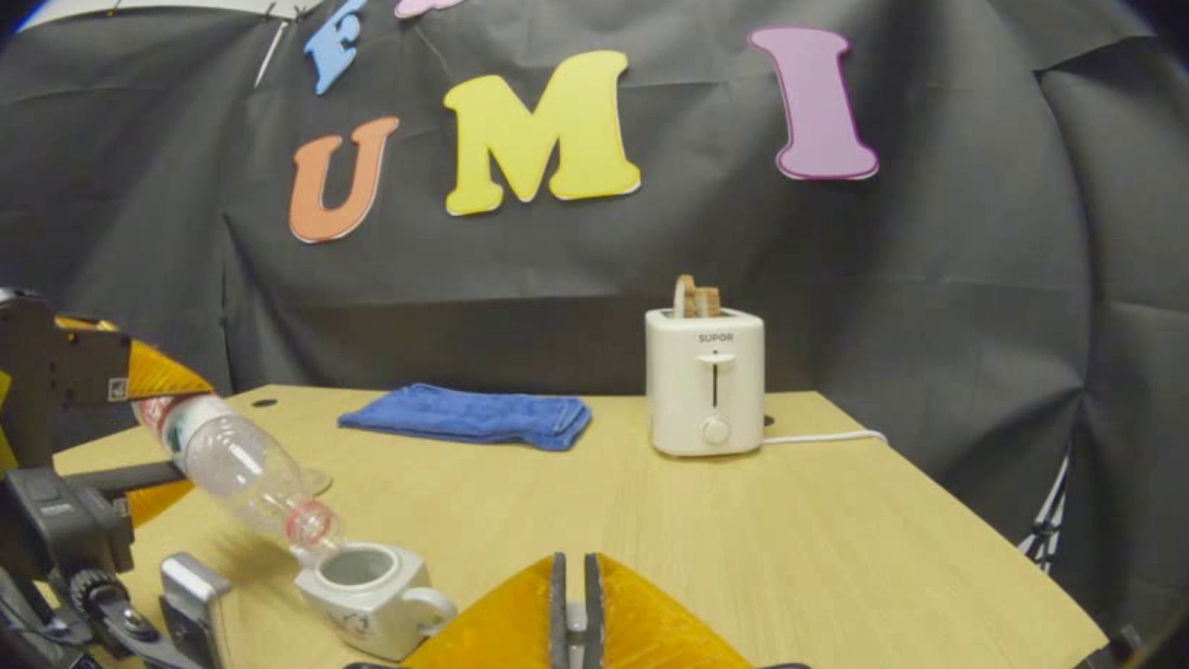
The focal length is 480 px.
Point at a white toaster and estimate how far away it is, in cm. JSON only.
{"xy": [703, 352], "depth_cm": 47.6}
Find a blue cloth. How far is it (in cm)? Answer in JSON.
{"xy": [440, 413], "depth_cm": 66.1}
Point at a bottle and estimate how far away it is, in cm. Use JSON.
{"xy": [235, 461], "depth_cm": 20.7}
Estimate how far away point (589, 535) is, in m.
0.358
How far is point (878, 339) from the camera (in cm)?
62.5
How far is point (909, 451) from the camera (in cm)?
63.5
